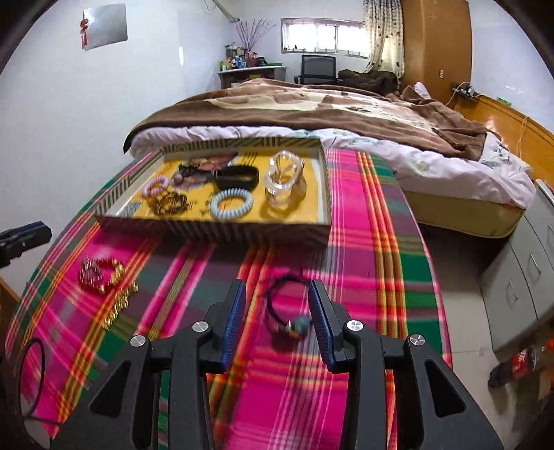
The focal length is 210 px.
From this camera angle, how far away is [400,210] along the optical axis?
9.99 inches

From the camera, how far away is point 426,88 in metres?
1.24

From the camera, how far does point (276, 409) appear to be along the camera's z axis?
0.11m

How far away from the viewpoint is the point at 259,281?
19.0 centimetres

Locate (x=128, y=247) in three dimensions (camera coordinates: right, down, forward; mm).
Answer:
(-188, 19, 226)

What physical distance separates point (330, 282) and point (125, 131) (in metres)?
1.71

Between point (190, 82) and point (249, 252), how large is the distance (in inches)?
89.69

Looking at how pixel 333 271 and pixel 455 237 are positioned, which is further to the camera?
pixel 455 237

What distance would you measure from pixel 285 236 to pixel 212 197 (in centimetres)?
13.2

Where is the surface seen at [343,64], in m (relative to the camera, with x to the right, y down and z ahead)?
(0.841, -2.084, 1.928)

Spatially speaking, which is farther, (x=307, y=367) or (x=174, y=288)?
(x=174, y=288)

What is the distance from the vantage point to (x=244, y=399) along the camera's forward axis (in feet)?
0.38

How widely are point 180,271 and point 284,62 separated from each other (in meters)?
2.95

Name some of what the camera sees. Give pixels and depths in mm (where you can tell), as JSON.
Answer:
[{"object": "cola bottle", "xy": [519, 360]}, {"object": "blue coil band", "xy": [231, 203]}, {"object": "teal bead", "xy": [301, 325], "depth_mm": 147}, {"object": "bed", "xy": [329, 114], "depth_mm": 782}, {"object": "red bead bracelet", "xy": [99, 272]}, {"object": "striped-walled tray", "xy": [215, 231], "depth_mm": 212}]

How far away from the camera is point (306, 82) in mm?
2155

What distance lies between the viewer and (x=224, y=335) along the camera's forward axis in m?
0.07

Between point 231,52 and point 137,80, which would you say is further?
point 231,52

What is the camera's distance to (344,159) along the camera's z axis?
0.36 meters
